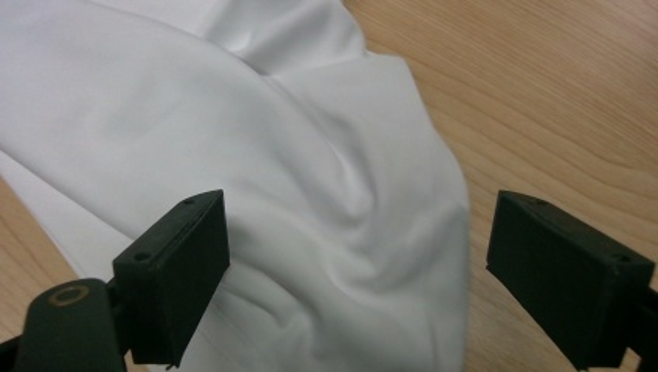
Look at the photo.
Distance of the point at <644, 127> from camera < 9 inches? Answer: yep
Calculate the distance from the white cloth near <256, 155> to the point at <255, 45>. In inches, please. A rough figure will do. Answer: approximately 2 inches
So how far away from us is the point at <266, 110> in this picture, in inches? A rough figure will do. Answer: approximately 5 inches
